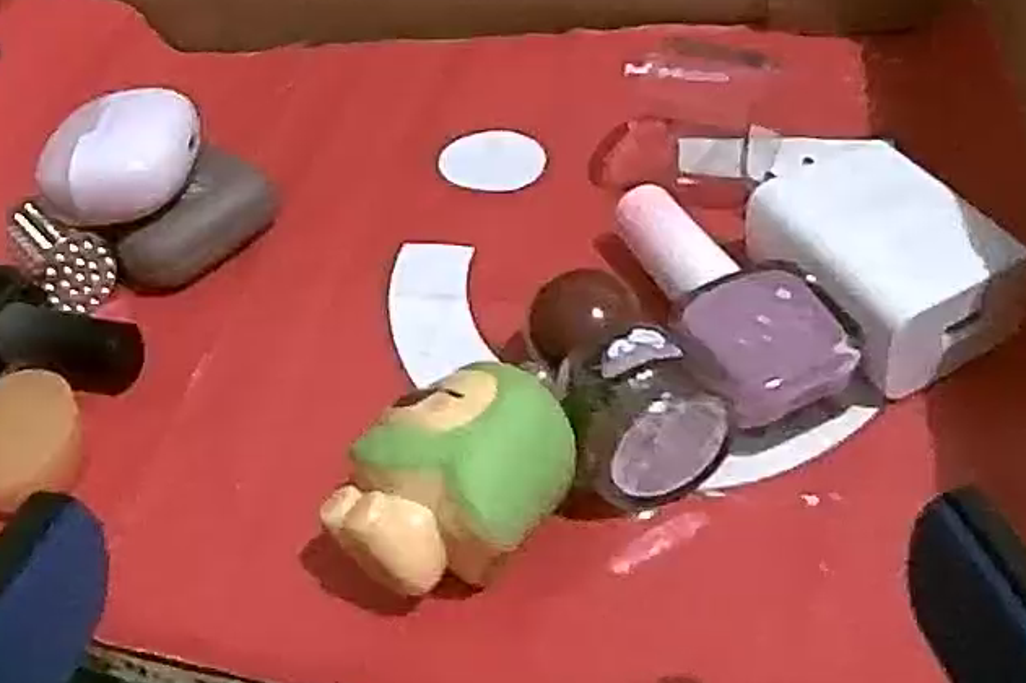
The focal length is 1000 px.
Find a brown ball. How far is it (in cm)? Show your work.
Position in the image: (578, 309)
Opposite edges: (529, 338), (625, 283)
Apparent size = sqrt((625 - 529)^2 + (338 - 283)^2) = 111 px
Actual size ≈ 2.4 cm
Depth = focal length * actual size / apparent size = 1000 * 2.4 / 111 = 21.6 cm
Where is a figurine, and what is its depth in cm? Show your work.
Position in the image: (460, 470)
Opposite edges: (363, 569), (547, 385)
Apparent size = sqrt((547 - 363)^2 + (569 - 385)^2) = 260 px
Actual size ≈ 4.7 cm
Depth = focal length * actual size / apparent size = 1000 * 4.7 / 260 = 18.1 cm
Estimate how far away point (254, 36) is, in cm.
38.0
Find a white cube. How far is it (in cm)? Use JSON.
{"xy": [921, 272], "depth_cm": 19.9}
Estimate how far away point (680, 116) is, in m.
0.31
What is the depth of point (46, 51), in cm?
35.0
